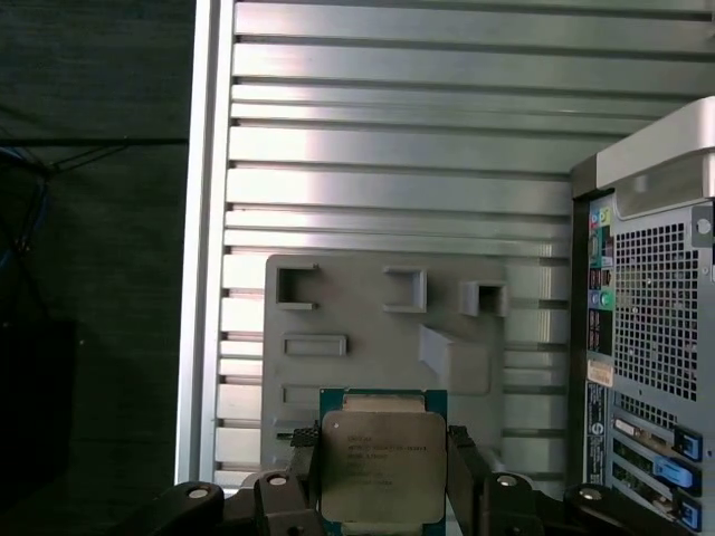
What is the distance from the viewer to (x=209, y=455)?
0.406 meters

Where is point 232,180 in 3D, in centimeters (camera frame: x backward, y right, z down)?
(-41.3, -11.4, -8.6)

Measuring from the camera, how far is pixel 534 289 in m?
0.409

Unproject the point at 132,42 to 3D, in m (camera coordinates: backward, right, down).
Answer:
(-1.279, -0.650, -0.670)

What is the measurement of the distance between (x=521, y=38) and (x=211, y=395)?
1.453ft

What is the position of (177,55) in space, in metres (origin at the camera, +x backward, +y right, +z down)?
(-1.275, -0.517, -0.631)

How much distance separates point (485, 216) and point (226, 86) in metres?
0.271

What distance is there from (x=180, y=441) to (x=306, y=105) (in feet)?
1.093

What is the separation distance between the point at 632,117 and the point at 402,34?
0.758 feet

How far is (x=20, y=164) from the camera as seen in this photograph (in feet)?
3.495

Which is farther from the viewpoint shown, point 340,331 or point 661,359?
point 340,331

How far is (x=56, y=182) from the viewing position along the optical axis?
4.127 feet

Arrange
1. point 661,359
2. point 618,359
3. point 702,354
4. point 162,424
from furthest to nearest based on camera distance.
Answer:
point 162,424
point 618,359
point 661,359
point 702,354

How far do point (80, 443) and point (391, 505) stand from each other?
54.42 inches

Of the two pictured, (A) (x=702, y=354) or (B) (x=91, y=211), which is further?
(B) (x=91, y=211)

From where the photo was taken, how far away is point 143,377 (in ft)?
4.029

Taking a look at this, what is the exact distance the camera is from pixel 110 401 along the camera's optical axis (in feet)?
4.017

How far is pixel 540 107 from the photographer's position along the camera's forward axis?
0.414 m

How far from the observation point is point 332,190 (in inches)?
16.21

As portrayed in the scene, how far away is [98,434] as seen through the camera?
122.2cm

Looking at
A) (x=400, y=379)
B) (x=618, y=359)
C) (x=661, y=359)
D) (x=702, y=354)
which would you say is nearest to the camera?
(x=702, y=354)

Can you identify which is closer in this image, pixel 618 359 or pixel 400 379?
pixel 618 359

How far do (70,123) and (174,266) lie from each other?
1.711 ft
